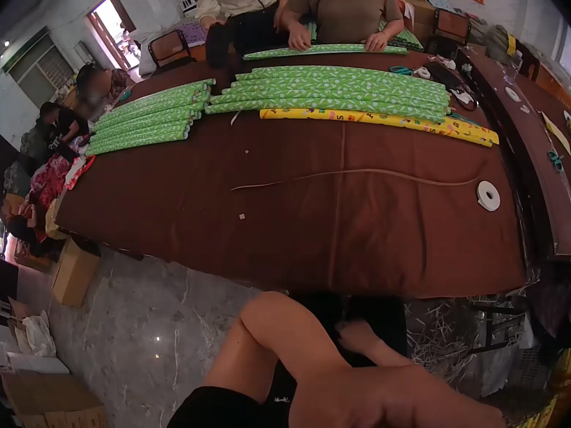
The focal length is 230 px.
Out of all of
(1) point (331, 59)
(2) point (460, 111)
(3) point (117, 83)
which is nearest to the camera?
(2) point (460, 111)

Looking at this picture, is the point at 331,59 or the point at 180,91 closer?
the point at 180,91

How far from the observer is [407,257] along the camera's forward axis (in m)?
0.389

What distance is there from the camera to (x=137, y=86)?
131.5 cm

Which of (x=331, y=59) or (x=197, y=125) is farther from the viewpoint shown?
(x=331, y=59)

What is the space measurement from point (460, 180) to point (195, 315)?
4.613ft

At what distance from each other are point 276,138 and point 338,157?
0.568 feet

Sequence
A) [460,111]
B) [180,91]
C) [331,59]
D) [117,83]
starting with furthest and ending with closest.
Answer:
[117,83] > [331,59] > [180,91] > [460,111]

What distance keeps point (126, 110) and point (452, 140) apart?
1.188m

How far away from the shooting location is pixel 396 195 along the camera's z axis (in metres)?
0.444

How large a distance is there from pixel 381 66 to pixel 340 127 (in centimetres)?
50.0

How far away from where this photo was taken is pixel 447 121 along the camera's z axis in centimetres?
47.1

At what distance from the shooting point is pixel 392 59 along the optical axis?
0.702 metres

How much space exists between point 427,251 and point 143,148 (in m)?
0.906

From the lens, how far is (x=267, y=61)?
0.785m

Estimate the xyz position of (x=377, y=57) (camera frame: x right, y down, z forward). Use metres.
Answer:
(0.390, -0.662, 0.724)

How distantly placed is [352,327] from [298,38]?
0.976 m

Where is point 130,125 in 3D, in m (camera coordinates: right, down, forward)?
(-0.610, -0.352, 0.688)

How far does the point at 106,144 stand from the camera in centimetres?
73.5

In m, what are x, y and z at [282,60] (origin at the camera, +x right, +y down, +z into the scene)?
(-0.011, -0.647, 0.788)

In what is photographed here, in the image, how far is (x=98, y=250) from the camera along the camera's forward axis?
54.41 inches

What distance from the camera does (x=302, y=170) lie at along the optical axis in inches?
20.26
